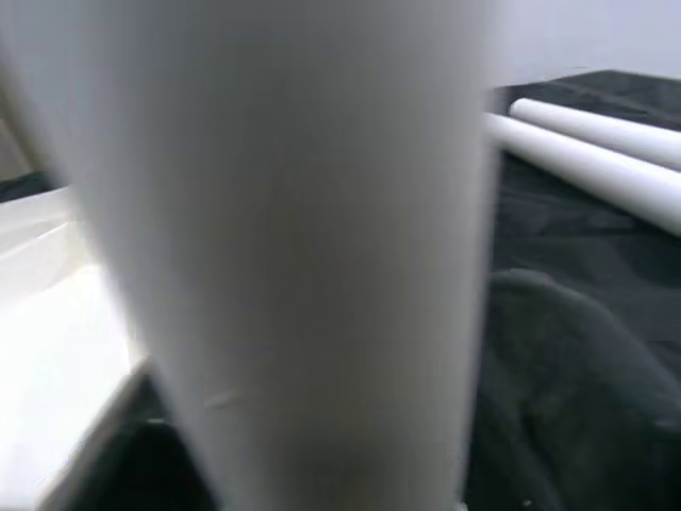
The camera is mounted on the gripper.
Operator: Depth comparison between pixel (603, 208) and pixel (126, 166): which is farther?
1. pixel (126, 166) 2. pixel (603, 208)
Robot: 2. pixel (603, 208)
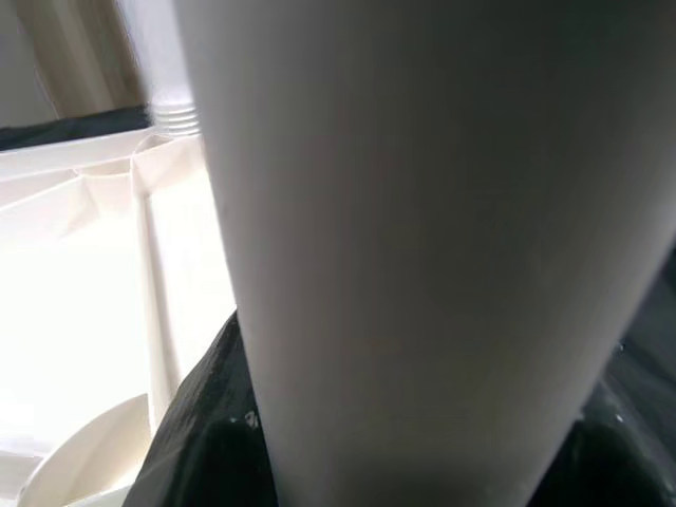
Operator: Depth comparison between pixel (484, 32) and pixel (259, 388): which is farther?
1. pixel (484, 32) 2. pixel (259, 388)
Robot: 2. pixel (259, 388)
